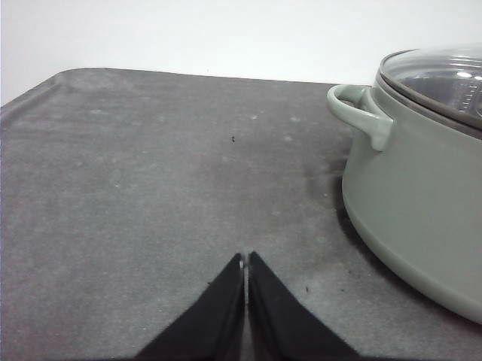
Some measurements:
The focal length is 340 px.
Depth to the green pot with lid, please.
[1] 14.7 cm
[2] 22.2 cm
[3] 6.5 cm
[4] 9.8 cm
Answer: [2]
